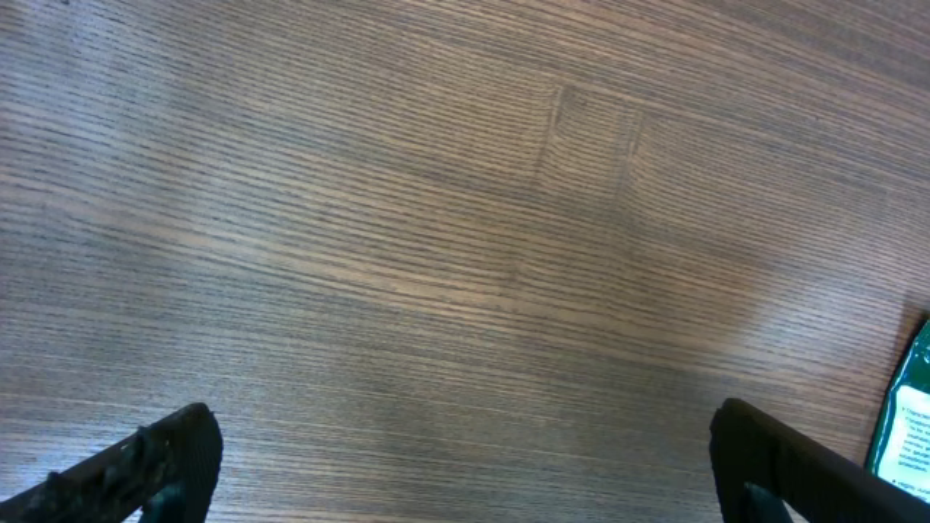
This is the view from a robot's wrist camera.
In the left-right direction, the packet is displaced from the claw by 21.5 centimeters right.
Ignoring sideways offset, the packet is ahead of the fingertips along the approach axis by 9.7 centimeters.
In the camera picture, the vertical way to aim at the packet is down.
